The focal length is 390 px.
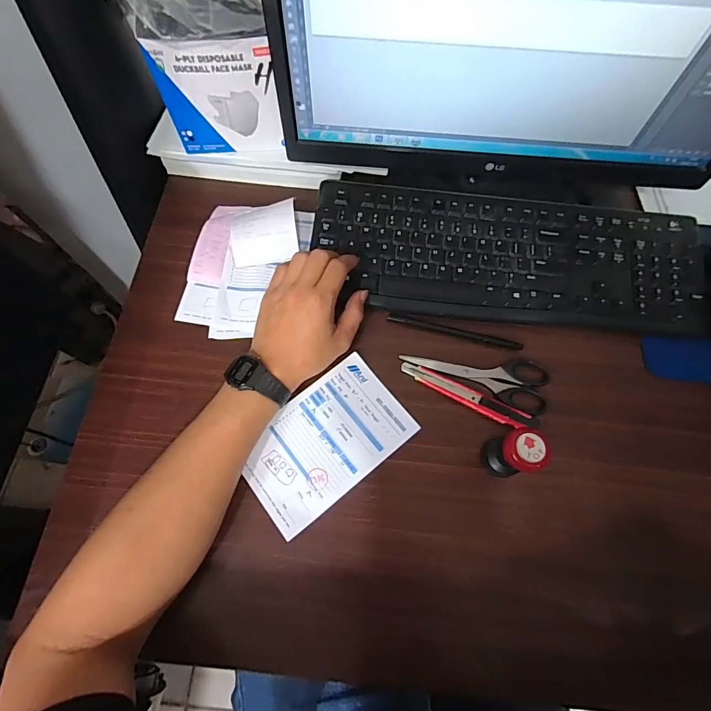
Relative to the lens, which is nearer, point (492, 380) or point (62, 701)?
point (62, 701)

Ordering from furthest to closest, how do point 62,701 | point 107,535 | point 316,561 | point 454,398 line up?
point 454,398 > point 316,561 > point 107,535 > point 62,701

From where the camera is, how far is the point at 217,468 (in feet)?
1.057

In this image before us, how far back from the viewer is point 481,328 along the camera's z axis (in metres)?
0.426

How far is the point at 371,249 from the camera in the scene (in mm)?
438

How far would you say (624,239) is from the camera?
438mm

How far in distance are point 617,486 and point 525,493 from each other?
0.093m

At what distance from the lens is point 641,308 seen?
421 millimetres

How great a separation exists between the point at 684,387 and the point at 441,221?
1.033 feet

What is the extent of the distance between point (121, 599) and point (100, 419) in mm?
182

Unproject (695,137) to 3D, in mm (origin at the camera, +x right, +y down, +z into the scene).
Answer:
(318, -204, 361)

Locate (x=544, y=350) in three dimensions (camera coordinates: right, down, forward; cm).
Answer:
(20.6, -0.5, 42.2)

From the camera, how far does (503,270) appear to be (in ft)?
1.415

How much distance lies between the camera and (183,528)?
0.988 feet

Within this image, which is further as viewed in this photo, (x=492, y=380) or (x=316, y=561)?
(x=492, y=380)

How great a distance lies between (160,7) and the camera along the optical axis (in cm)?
31.4

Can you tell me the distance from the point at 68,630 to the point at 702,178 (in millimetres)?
678

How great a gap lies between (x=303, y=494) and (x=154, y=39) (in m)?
0.428

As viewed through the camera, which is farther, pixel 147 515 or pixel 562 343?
pixel 562 343

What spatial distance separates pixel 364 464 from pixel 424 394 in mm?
95

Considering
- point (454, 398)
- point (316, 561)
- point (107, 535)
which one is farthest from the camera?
point (454, 398)

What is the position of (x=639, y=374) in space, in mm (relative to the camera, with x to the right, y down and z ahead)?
(310, 21, 422)

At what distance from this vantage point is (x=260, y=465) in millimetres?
376
